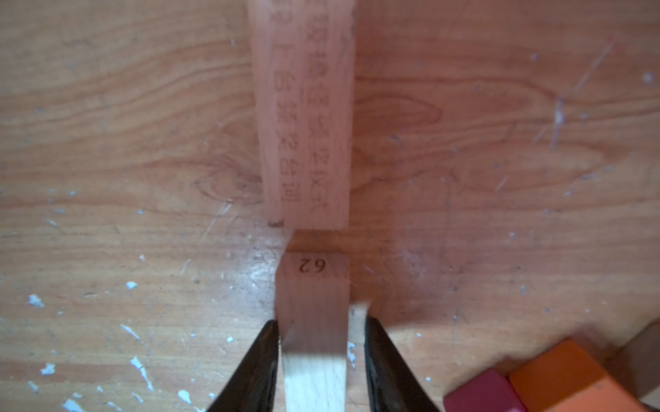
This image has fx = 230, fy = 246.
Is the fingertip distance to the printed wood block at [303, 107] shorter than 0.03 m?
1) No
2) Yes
1) No
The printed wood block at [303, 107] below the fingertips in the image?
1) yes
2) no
2) no
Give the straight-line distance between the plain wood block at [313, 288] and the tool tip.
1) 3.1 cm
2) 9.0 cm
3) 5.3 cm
1) 3.1 cm
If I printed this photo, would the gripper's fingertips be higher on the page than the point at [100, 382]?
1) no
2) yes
2) yes
